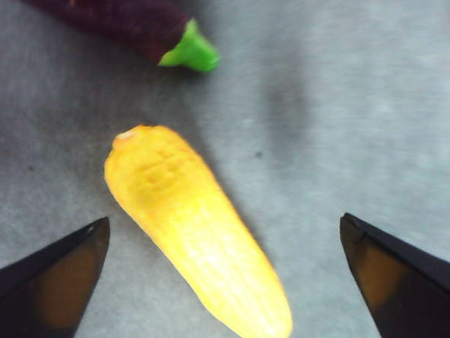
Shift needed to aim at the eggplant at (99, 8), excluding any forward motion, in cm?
The gripper is lined up with the eggplant at (99, 8) once it moves 5.7 cm left and 8.0 cm up.
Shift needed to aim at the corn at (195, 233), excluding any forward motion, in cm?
The gripper is lined up with the corn at (195, 233) once it moves 1.4 cm left and 1.4 cm down.
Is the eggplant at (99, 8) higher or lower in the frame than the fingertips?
The eggplant at (99, 8) is higher in the frame.
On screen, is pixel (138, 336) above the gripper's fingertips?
No.
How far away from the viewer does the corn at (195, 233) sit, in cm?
Looking through the camera, the corn at (195, 233) is about 15.3 cm away.
